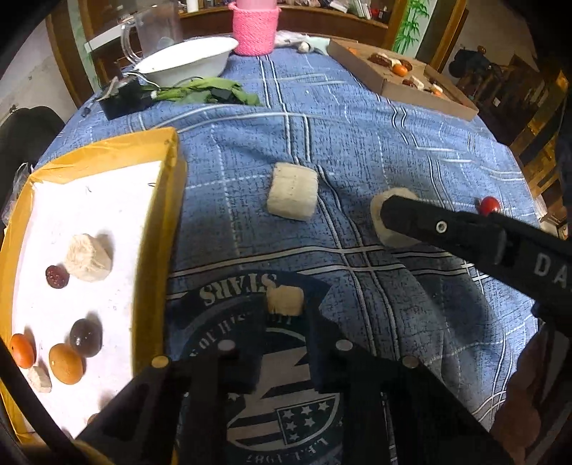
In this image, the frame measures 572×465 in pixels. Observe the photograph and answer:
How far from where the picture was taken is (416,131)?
21.7 centimetres

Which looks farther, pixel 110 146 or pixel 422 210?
pixel 110 146

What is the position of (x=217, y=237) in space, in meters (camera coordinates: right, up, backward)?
(-0.045, 0.006, -0.144)

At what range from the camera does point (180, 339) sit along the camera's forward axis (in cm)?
11.6

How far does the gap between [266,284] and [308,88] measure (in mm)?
255

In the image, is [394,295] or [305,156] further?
[305,156]

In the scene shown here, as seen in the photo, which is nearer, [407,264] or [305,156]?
[407,264]

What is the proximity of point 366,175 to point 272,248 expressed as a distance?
0.103m

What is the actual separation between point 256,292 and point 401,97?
339 millimetres

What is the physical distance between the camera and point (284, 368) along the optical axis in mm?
115

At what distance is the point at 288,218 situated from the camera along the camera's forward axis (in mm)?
153

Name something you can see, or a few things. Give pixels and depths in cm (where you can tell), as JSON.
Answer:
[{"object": "yellow tray", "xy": [167, 161], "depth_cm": 12.3}, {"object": "small pale fruit chunk", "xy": [285, 299], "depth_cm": 11.5}, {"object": "pink knitted holder", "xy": [255, 30]}, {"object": "black box", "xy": [123, 98], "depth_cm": 15.9}, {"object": "white bowl", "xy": [186, 60]}, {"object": "bigger pale chunk", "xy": [292, 195], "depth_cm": 13.2}]

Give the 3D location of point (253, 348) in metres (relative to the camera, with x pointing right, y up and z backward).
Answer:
(-0.011, -0.038, -0.075)

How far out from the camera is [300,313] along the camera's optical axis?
115 millimetres

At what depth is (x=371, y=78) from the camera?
239mm

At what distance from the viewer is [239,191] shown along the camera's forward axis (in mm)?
160

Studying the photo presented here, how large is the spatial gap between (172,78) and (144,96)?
0.138 ft

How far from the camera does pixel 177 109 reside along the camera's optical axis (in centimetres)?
15.4
